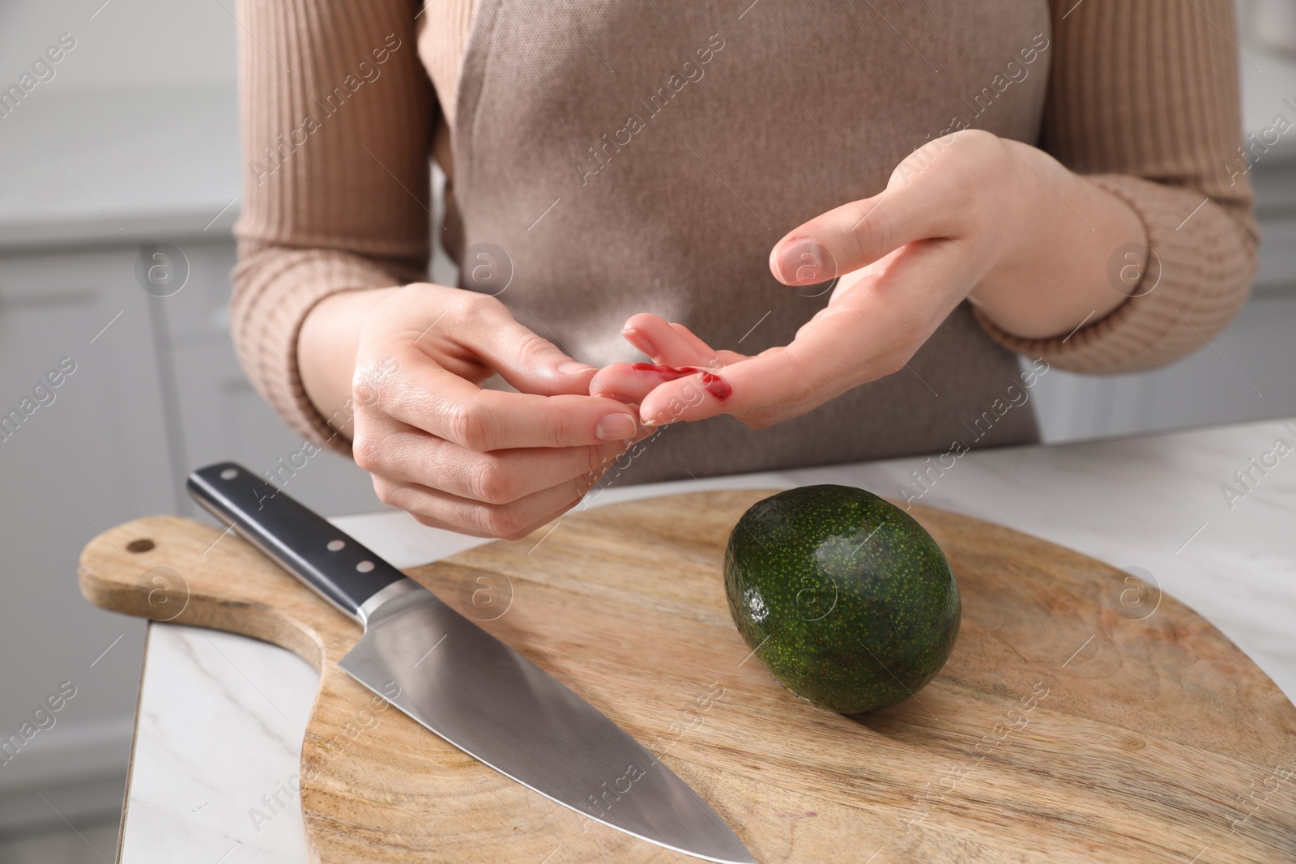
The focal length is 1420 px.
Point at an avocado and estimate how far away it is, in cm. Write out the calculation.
Position in the image: (841, 596)
Endpoints: (743, 516), (937, 671)
Apparent size = √((937 - 743)² + (671 - 516)²) = 248 px
Actual size ≈ 8.0 cm
Depth = focal length × actual size / apparent size = 1420 × 8.0 / 248 = 45.8 cm
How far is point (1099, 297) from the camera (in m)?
0.613
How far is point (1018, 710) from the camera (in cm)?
47.9
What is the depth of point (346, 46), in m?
0.637
